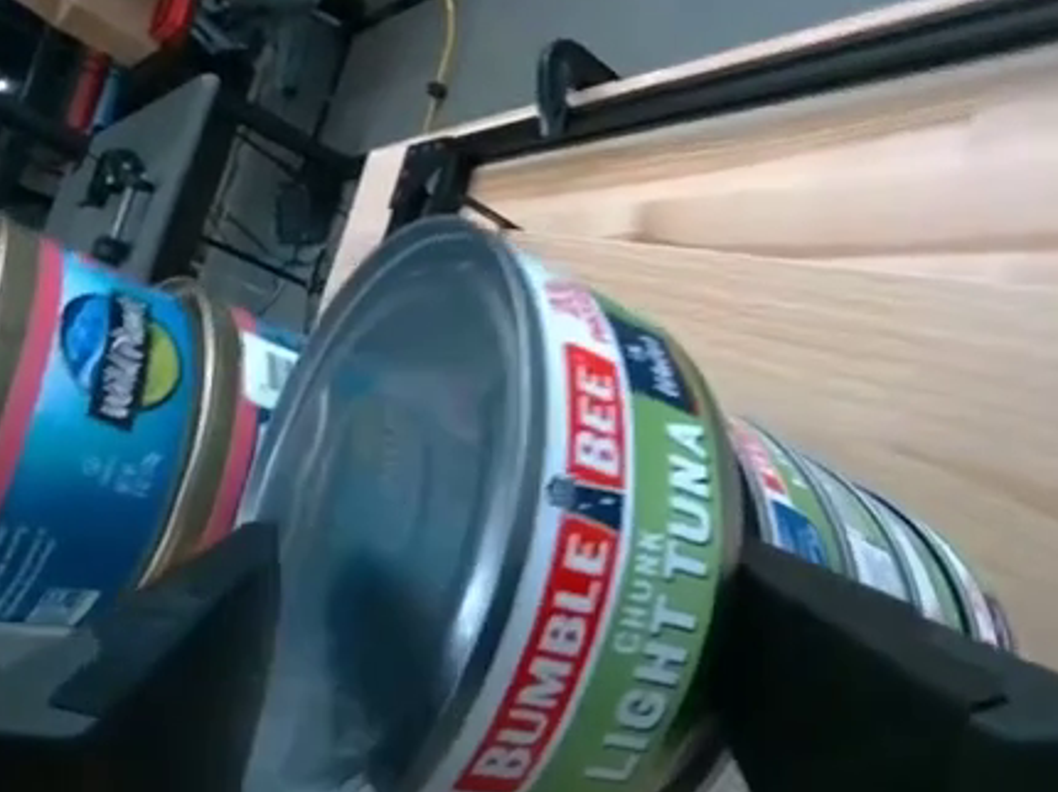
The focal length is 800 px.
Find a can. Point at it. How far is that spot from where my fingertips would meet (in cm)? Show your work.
Where the fingertips would meet: at (491, 554), depth ~ 10.9 cm
Can: at (50, 468), depth ~ 14.0 cm
Ahead = object depth - fingertip depth = 14.0 - 10.9 = 3.1 cm
Right of the fingertips ~ -7.5 cm
Down from the fingertips ~ -1.0 cm
Distance = sqrt(ahead**2 + right**2 + down**2) = sqrt(3.1**2 + (-7.5)**2 + (-1.0)**2) = 8.2 cm
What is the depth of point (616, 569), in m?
0.081
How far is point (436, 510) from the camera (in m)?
0.091
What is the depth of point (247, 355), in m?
0.169
